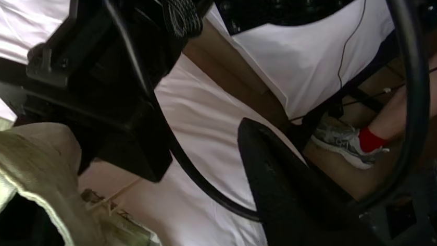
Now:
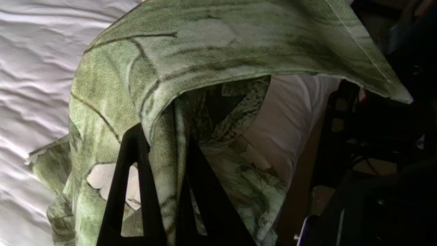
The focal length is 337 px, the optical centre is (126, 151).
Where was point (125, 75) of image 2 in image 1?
moved
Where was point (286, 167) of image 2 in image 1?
out of view
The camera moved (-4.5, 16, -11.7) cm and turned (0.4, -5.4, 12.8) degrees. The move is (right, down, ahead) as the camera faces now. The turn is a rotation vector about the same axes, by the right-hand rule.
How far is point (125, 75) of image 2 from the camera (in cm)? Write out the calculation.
In image 1: it moved, so can't triangulate
Depth: about 11.0 cm
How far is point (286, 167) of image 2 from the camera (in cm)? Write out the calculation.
In image 1: out of view, so can't triangulate
Depth: about 55.3 cm
